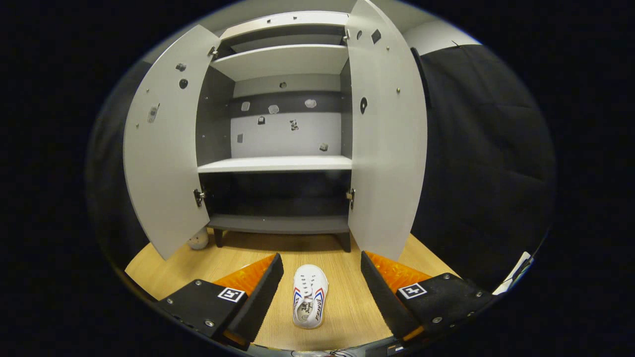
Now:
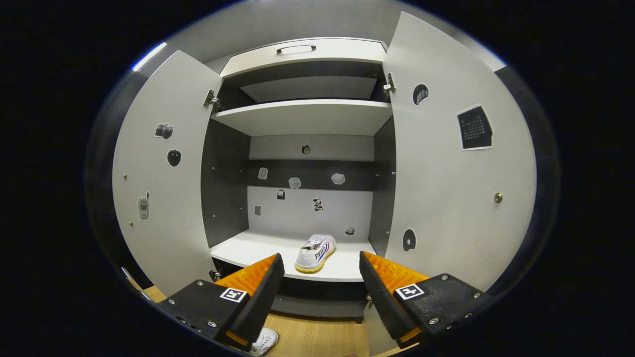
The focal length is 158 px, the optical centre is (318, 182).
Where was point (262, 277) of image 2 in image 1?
on the gripper
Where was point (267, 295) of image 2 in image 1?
on the gripper
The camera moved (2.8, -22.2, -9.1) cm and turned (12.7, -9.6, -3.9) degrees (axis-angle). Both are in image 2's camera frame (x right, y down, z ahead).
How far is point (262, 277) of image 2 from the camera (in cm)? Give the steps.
In image 1: it moves with the camera, so can't triangulate
Depth by eye ≈ 9.9 cm
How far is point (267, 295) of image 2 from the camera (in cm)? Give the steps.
In image 1: it moves with the camera, so can't triangulate
Depth by eye ≈ 8.5 cm
